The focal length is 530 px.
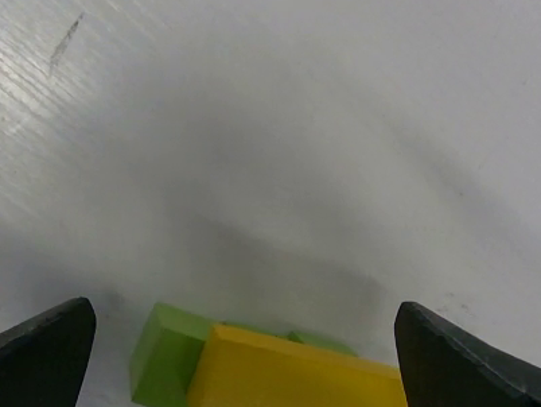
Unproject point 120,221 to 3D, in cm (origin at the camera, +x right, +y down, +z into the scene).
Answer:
(-4.8, 0.6, 16.7)

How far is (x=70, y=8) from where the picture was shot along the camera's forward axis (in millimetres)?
156

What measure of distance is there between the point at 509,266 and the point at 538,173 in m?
0.039

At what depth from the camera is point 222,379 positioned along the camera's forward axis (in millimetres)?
146

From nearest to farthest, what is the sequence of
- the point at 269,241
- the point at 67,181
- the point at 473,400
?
the point at 473,400 → the point at 67,181 → the point at 269,241

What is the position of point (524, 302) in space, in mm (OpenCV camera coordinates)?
(106, 41, 218)

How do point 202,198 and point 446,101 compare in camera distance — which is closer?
point 202,198

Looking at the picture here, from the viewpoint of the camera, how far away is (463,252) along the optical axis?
20.6 centimetres

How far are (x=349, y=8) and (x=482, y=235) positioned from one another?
0.100 meters

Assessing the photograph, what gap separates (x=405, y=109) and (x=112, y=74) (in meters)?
0.100

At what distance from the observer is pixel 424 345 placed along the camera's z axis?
0.122m

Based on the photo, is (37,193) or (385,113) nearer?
(37,193)

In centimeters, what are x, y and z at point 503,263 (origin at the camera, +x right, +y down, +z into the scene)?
(9.4, 2.4, 21.3)

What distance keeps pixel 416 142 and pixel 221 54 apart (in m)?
0.076

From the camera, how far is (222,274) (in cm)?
17.9

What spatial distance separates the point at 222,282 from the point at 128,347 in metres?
0.038

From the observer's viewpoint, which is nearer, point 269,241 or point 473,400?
point 473,400

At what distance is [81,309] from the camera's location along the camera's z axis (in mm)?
141

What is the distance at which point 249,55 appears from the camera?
17.3cm

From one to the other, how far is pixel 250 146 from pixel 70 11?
0.218ft

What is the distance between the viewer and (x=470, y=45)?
195 millimetres

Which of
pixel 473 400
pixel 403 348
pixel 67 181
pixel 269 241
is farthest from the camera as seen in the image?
pixel 269 241

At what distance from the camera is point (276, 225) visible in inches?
7.18
